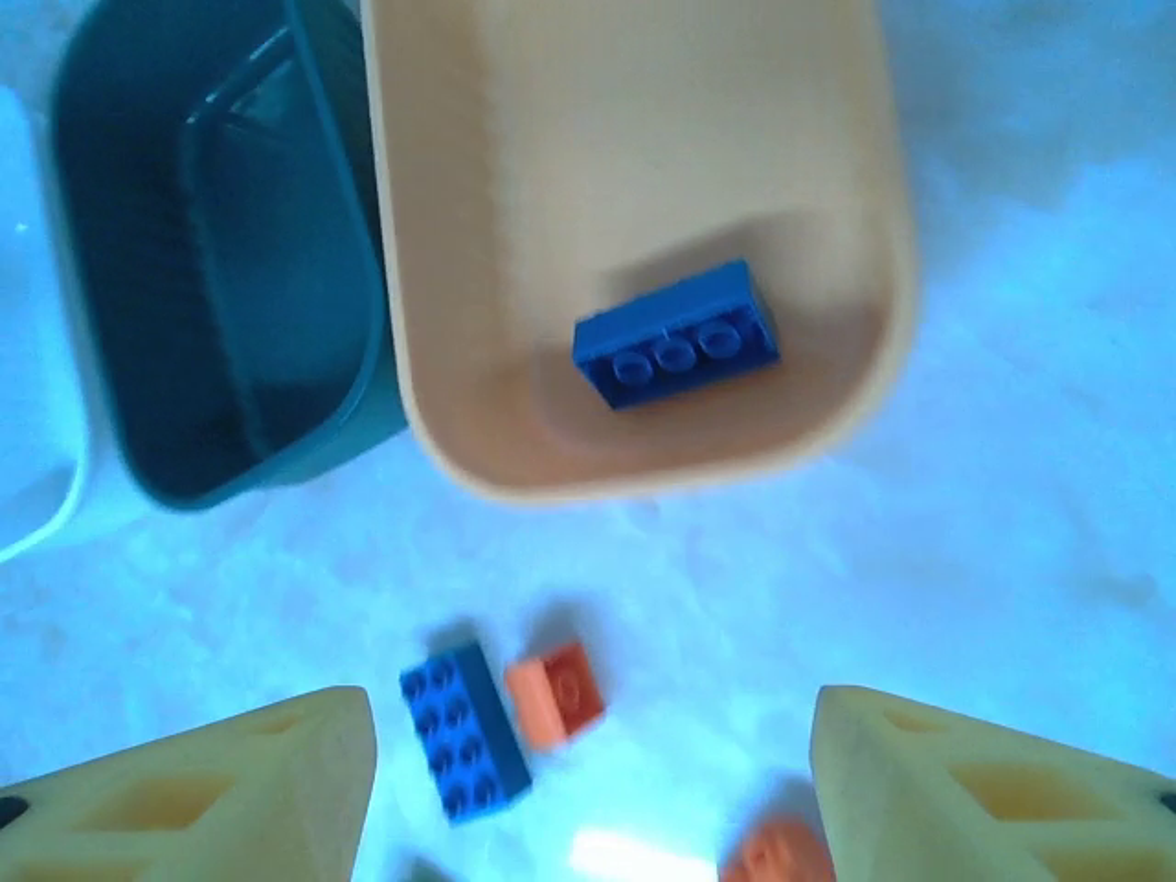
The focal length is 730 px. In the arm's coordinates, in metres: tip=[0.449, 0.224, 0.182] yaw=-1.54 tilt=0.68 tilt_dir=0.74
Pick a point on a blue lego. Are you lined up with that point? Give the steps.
Blue lego: pixel (695, 331)
Where the gripper would land, going straight down: (823, 571)
Offset right in the image ≈ -0.034 m
Offset up in the image ≈ 0.081 m
Image right, in the arm's axes = (cos(yaw), sin(yaw)) = (cos(-1.54), sin(-1.54)) = (0.031, -1.000)
Image up, in the arm's axes = (-sin(yaw), cos(yaw)) = (1.000, 0.031)
Move = offset right · image right + offset up · image up = -0.034 · (0.031, -1.000) + 0.081 · (1.000, 0.031) = (0.080, 0.037) m
Goal = tip + move = (0.449, 0.224) + (0.080, 0.037) = (0.529, 0.261) m
Distance to move = √(0.080² + 0.037²) = 0.088 m
Lined up (within 0.02 m)? 0.088 ≥ 0.02, so no
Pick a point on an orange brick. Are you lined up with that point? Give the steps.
Orange brick: pixel (554, 688)
Where the gripper would land, going straight down: (823, 571)
Offset right in the image ≈ -0.090 m
Offset up in the image ≈ -0.043 m
Image right, in the arm's axes = (cos(yaw), sin(yaw)) = (cos(-1.54), sin(-1.54)) = (0.031, -1.000)
Image up, in the arm's axes = (-sin(yaw), cos(yaw)) = (1.000, 0.031)
Move = offset right · image right + offset up · image up = -0.090 · (0.031, -1.000) + (-0.043) · (1.000, 0.031) = (-0.046, 0.089) m
Goal = tip + move = (0.449, 0.224) + (-0.046, 0.089) = (0.403, 0.313) m
Distance to move = √((-0.046)² + 0.089²) = 0.100 m
Lined up (within 0.02 m)? 0.100 ≥ 0.02, so no
